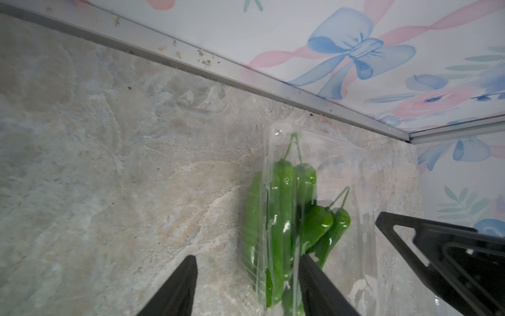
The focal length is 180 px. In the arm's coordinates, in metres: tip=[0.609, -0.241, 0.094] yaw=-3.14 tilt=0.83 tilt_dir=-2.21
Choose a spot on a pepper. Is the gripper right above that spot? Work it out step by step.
Pepper: pixel (251, 227)
Where the gripper would land: (205, 235)
Gap right in the image ~ 0.038 m
Gap up in the image ~ 0.004 m
Image right, in the arm's axes = (cos(yaw), sin(yaw)) = (cos(-3.14), sin(-3.14)) = (-1.000, -0.002)
Image up, in the arm's axes = (-sin(yaw), cos(yaw)) = (0.002, -1.000)
Move = gap right * image right + gap up * image up = 0.038 * (-1.000, -0.002) + 0.004 * (0.002, -1.000) = (-0.038, -0.004) m
Target = tip + move = (0.609, -0.241) + (-0.038, -0.004) = (0.571, -0.245) m
Length of the move = sqrt((-0.038)**2 + (-0.004)**2) = 0.038 m
Lined up (within 0.02 m)? 0.038 >= 0.02, so no
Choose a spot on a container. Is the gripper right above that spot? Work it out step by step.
Container: pixel (283, 234)
Where the gripper would land: (205, 235)
Gap right in the image ~ 0.050 m
Gap up in the image ~ 0.002 m
Image right, in the arm's axes = (cos(yaw), sin(yaw)) = (cos(-3.14), sin(-3.14)) = (-1.000, -0.002)
Image up, in the arm's axes = (-sin(yaw), cos(yaw)) = (0.002, -1.000)
Move = gap right * image right + gap up * image up = 0.050 * (-1.000, -0.002) + 0.002 * (0.002, -1.000) = (-0.050, -0.002) m
Target = tip + move = (0.609, -0.241) + (-0.050, -0.002) = (0.559, -0.243) m
Length of the move = sqrt((-0.050)**2 + (-0.002)**2) = 0.050 m
Lined up (within 0.02 m)? 0.050 >= 0.02, so no
